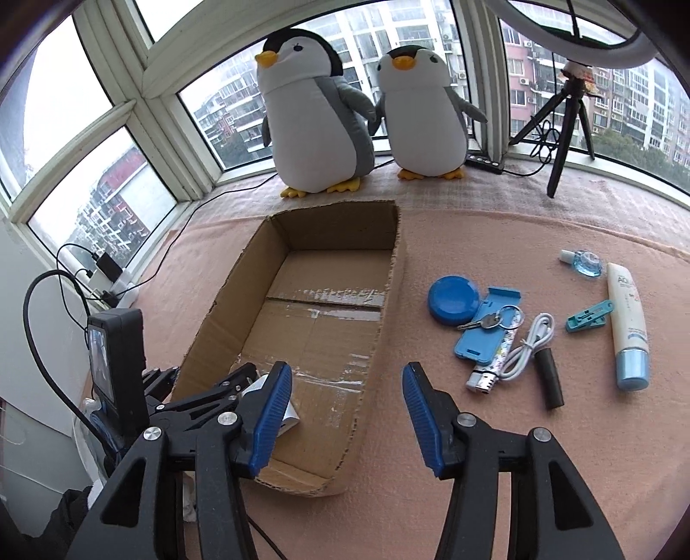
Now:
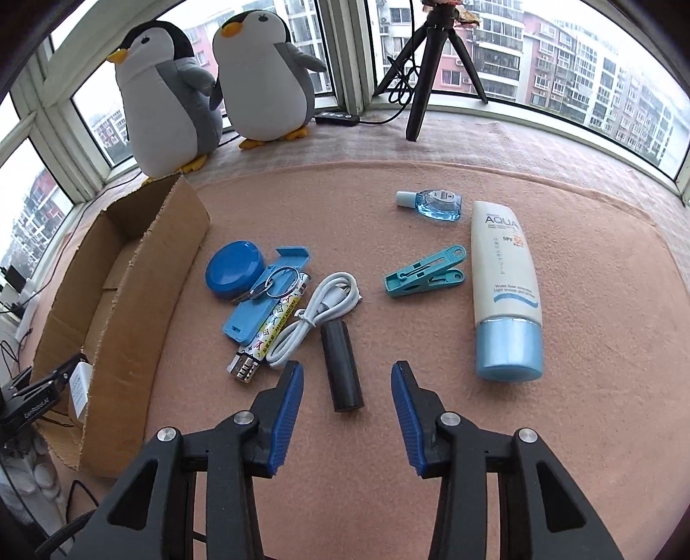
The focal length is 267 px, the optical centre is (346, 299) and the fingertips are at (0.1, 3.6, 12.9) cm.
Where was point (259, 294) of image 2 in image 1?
[494, 326]
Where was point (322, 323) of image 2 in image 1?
[539, 349]
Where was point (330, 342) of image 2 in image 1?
[544, 363]
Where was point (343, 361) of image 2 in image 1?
[554, 377]
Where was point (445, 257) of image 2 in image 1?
[602, 308]
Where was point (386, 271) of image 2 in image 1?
[564, 313]
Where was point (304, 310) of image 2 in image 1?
[526, 339]
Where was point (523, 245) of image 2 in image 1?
[638, 299]
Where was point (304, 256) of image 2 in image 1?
[517, 298]
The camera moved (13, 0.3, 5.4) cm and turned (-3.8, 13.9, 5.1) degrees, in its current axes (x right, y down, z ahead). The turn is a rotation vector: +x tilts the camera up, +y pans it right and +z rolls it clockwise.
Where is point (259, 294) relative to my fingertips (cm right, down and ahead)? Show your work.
In image 1: (494, 326)
Lens distortion: too large to triangulate
Depth ≈ 17.0 cm
Right of the camera ≈ -5.8 cm
Down from the camera ≈ -0.3 cm
Offset = (right, down, depth) − fingertips = (-5.8, -0.3, 17.0) − (0.1, 3.6, 12.9) = (-5.9, -3.9, 4.1) cm
Between the fingers? no
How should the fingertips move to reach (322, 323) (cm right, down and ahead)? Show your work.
In image 1: (539, 349)
Lens distortion: too large to triangulate
Depth ≈ 16.5 cm
Right of the camera = (x − centre x) × depth / focal length = (322 − 346) × 16.5 / 267 = -1.5 cm
Down from the camera = (y − centre y) × depth / focal length = (323 − 299) × 16.5 / 267 = 1.5 cm
Offset = (right, down, depth) − fingertips = (-1.5, 1.5, 16.5) − (0.1, 3.6, 12.9) = (-1.6, -2.1, 3.6) cm
Between the fingers? no
